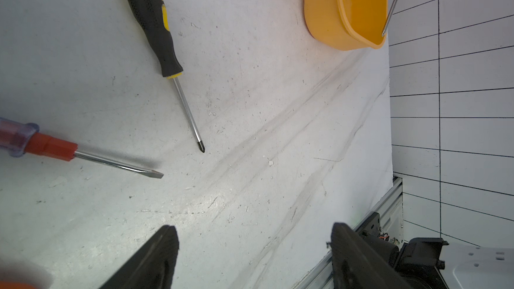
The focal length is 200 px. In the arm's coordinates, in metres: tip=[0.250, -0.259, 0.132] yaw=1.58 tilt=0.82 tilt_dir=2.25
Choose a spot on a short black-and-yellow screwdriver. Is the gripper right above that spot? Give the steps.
Short black-and-yellow screwdriver: pixel (152, 18)
Spot straight below the gripper: (167, 178)
Gap right in the image ≈ -0.018 m
Gap up in the image ≈ 0.123 m
Image right, in the arm's axes = (cos(yaw), sin(yaw)) = (cos(1.58), sin(1.58)) = (-0.009, 1.000)
Image up, in the arm's axes = (-sin(yaw), cos(yaw)) = (-1.000, -0.009)
Move = gap right * image right + gap up * image up = -0.018 * (-0.009, 1.000) + 0.123 * (-1.000, -0.009) = (-0.123, -0.019) m
Target = tip + move = (0.250, -0.259) + (-0.123, -0.019) = (0.127, -0.278) m
Length of the move = sqrt((-0.123)^2 + (-0.019)^2) = 0.124 m
Lined up (within 0.02 m)? 0.124 >= 0.02, so no
